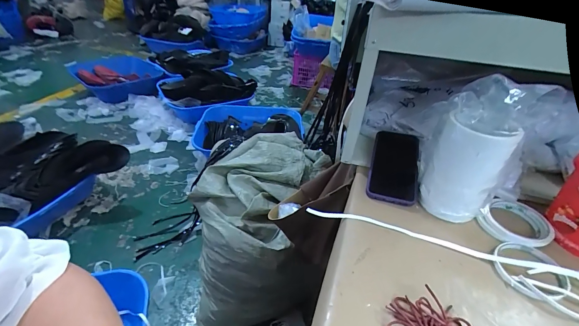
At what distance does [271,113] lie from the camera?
1.639m

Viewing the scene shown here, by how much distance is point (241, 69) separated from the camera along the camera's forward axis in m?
1.939

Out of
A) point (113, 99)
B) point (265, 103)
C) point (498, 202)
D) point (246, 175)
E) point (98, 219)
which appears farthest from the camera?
point (265, 103)

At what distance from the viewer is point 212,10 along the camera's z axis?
1.304m

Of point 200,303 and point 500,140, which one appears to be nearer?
point 500,140

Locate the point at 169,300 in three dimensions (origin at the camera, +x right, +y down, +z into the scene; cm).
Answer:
(-40.9, 46.9, 100.7)

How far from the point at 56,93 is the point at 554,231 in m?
2.055

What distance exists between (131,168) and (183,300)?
69.3 centimetres

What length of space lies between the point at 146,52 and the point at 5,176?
107.2 cm

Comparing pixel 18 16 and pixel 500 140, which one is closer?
pixel 500 140

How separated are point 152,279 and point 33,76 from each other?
133.9cm

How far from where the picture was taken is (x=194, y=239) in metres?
1.180

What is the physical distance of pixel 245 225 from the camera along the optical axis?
77.8 centimetres

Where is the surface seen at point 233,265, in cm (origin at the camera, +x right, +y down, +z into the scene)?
(-15.0, 27.4, 79.1)

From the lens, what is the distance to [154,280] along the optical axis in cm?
105.5

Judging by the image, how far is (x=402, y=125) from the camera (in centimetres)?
56.3

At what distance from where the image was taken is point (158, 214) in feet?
4.132

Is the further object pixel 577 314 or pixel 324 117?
pixel 324 117

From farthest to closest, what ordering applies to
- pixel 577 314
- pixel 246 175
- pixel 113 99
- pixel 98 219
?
pixel 113 99 > pixel 98 219 > pixel 246 175 > pixel 577 314

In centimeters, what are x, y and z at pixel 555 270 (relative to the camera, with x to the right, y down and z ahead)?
(33.1, 13.4, 36.9)

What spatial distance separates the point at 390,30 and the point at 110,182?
4.384ft

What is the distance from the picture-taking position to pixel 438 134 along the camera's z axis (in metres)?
0.428

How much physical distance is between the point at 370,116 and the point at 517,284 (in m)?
0.351
